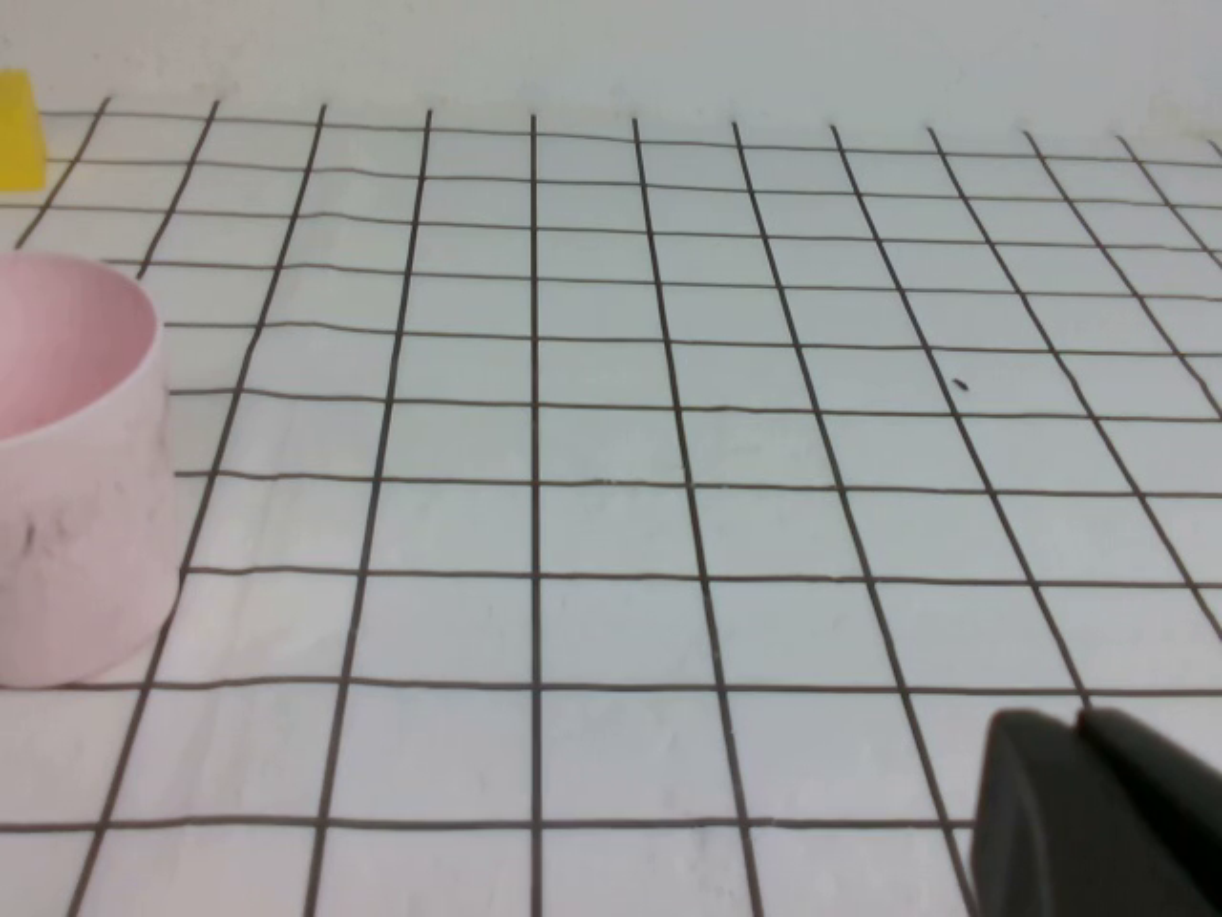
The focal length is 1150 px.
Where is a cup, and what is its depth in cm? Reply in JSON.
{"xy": [90, 554], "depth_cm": 30.2}
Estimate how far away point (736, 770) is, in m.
0.30
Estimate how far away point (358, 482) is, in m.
0.36
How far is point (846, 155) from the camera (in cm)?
55.0
